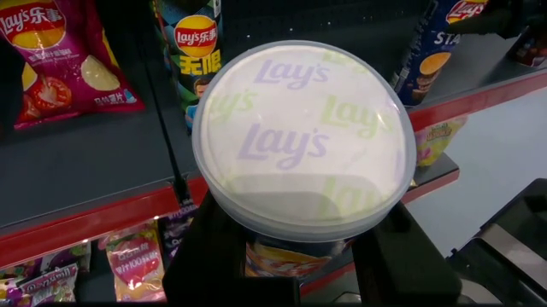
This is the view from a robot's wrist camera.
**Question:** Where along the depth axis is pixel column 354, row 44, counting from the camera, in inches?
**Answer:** I'd say 23.1 inches.

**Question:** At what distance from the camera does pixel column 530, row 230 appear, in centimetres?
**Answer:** About 44.7 centimetres from the camera.

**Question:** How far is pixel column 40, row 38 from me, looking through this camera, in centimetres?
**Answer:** It's 34.0 centimetres away.

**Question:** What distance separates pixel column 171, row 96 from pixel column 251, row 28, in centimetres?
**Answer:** Straight line: 23.1 centimetres.

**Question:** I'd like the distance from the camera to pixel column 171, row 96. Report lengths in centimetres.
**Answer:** About 44.4 centimetres from the camera.

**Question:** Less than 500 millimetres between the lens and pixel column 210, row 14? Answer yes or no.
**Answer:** Yes

